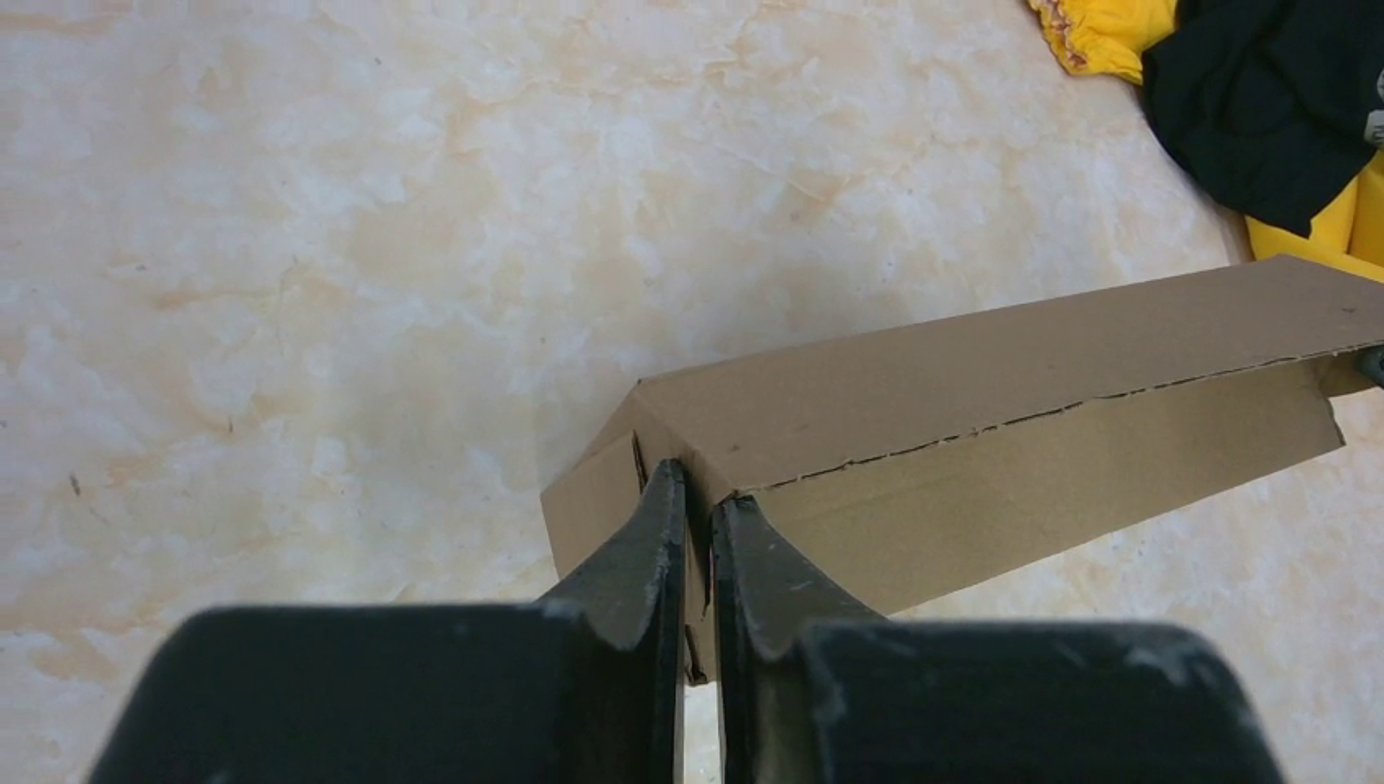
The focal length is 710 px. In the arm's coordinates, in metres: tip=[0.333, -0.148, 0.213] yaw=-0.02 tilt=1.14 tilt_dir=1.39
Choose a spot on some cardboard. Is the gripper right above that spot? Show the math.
Cardboard: pixel (867, 428)
Going straight down, the gripper lands at: (565, 531)
Error right in the image ~ 0.033 m
Error up in the image ~ 0.012 m
Image right, in the arm's axes = (cos(yaw), sin(yaw)) = (cos(-0.02), sin(-0.02)) = (1.000, -0.020)
Image up, in the arm's axes = (-sin(yaw), cos(yaw)) = (0.020, 1.000)
Move = error right * image right + error up * image up = 0.033 * (1.000, -0.020) + 0.012 * (0.020, 1.000) = (0.033, 0.011) m
New position = tip + move = (0.333, -0.148) + (0.033, 0.011) = (0.366, -0.137) m
Distance to move = sqrt(0.033**2 + 0.011**2) = 0.035 m
Lined up (within 0.02 m)? 0.035 >= 0.02, so no
